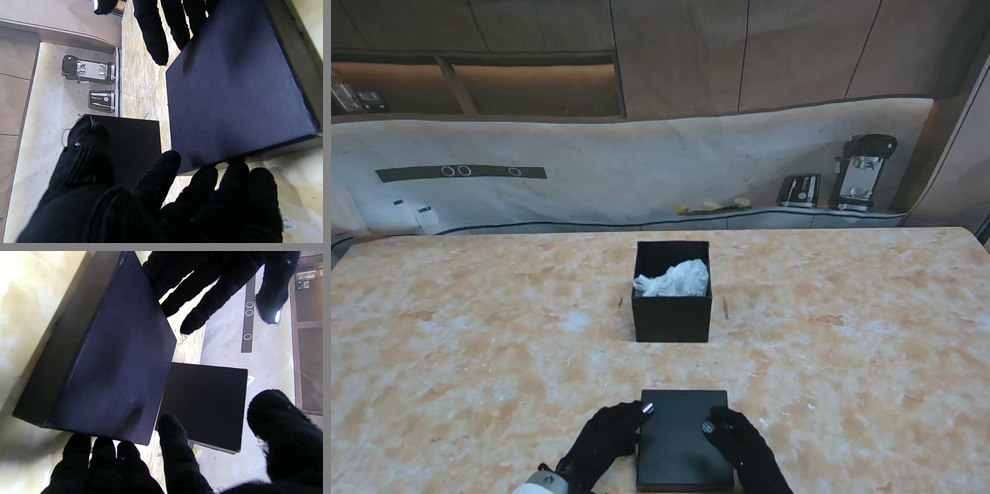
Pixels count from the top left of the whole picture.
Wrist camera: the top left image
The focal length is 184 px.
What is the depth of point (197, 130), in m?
0.176
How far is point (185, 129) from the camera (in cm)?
19.4
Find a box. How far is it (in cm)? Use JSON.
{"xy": [136, 148], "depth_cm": 34.0}
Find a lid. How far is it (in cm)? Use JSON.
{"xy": [237, 88], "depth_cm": 13.6}
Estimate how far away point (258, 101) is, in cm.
12.0
